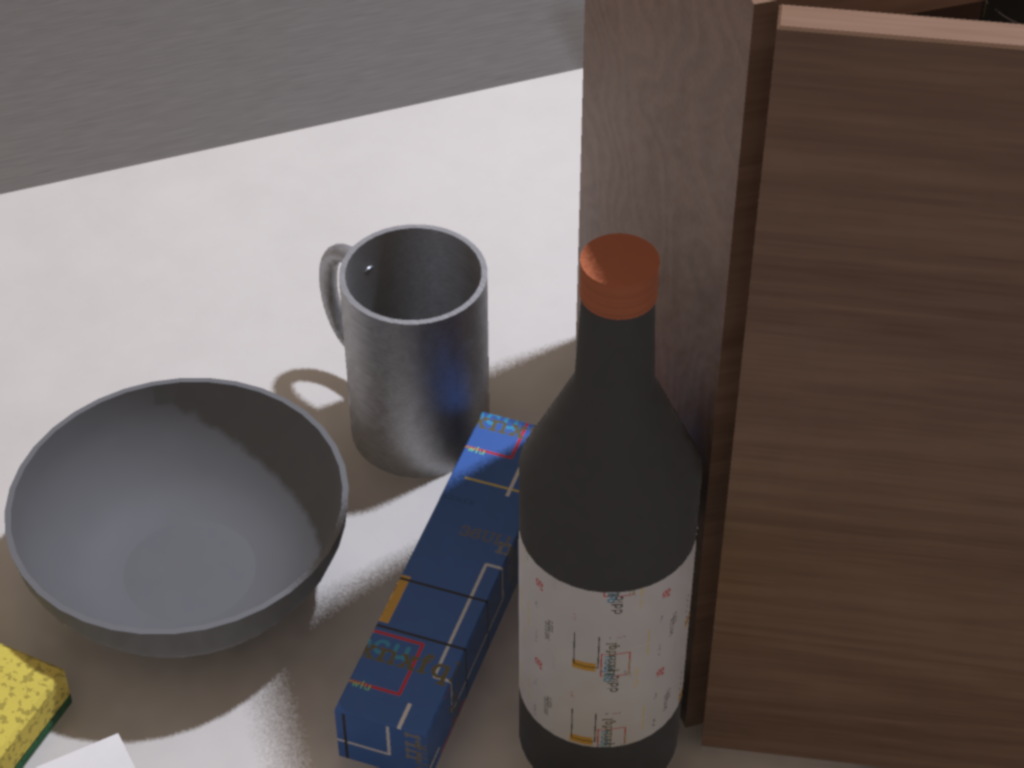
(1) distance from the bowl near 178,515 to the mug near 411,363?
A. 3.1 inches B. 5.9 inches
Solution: B
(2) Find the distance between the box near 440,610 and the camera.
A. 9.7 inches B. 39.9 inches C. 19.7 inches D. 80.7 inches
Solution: B
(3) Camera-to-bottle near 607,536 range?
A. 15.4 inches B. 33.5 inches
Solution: B
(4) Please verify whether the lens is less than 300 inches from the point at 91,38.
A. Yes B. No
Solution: A
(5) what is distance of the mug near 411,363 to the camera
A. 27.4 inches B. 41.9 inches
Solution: B
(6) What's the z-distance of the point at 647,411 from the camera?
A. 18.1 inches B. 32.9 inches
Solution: B
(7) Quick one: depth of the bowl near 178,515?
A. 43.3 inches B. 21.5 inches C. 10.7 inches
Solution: A
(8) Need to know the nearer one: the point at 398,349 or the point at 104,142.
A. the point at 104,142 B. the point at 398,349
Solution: B
